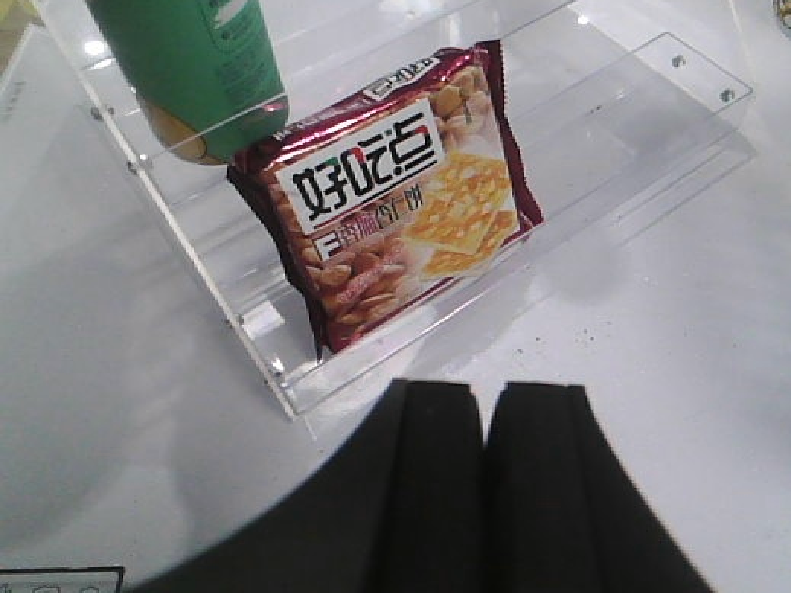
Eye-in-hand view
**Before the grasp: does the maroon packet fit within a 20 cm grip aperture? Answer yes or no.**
Yes.

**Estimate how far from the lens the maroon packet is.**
37.5 cm.

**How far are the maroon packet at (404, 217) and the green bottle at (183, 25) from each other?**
13.0 cm.

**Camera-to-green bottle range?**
30.1 cm.

